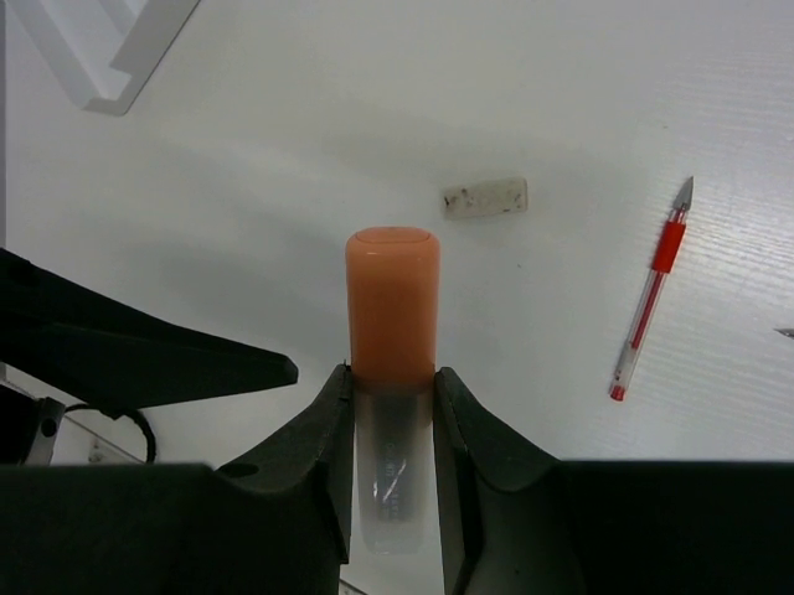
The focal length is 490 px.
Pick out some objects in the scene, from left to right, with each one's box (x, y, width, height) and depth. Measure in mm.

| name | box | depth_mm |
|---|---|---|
| white eraser | [443, 177, 86, 42] | 307 |
| red pen | [609, 177, 85, 225] | 278 |

